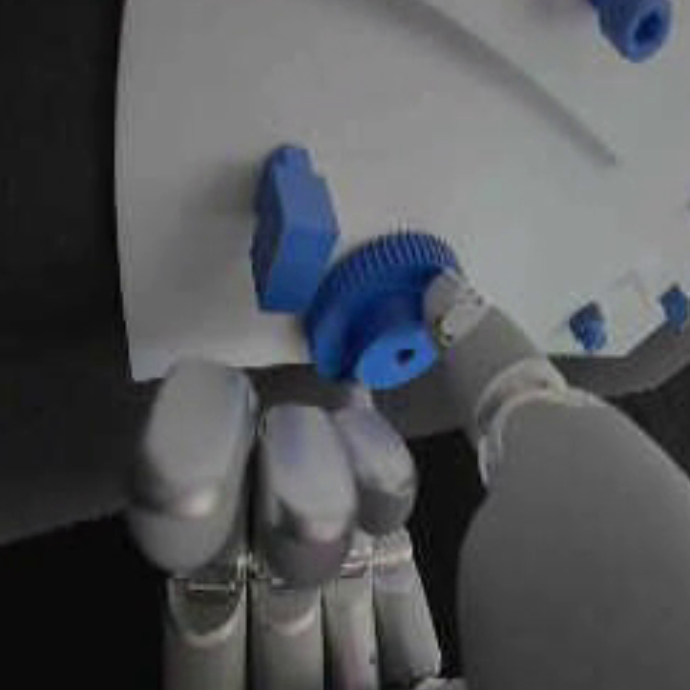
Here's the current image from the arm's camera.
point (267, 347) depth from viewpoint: 148 mm
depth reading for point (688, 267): 201 mm
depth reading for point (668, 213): 147 mm
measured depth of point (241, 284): 120 mm
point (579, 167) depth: 118 mm
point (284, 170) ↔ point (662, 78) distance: 111 mm
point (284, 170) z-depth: 85 mm
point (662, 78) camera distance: 85 mm
